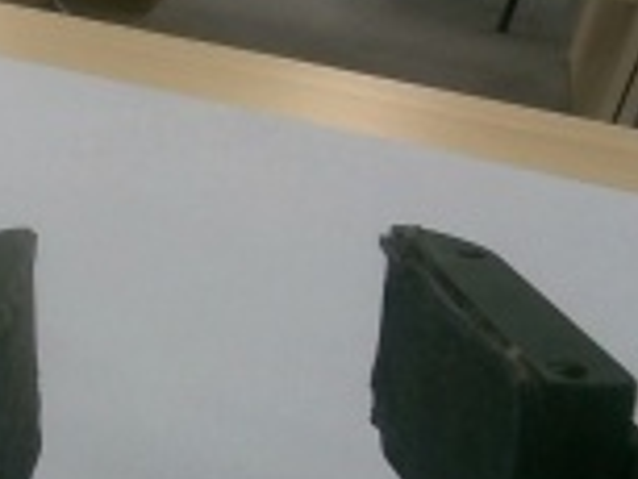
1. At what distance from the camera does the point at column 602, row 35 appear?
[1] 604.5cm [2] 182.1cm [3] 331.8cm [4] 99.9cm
2
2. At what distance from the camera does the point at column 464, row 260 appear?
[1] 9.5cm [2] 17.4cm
1
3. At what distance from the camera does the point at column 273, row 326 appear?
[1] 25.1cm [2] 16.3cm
1
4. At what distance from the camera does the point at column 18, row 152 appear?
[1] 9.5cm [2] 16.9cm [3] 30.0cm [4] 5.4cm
3
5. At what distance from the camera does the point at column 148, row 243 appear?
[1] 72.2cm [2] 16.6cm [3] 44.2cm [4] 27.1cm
4
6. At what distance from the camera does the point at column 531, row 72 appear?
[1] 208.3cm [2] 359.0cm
1
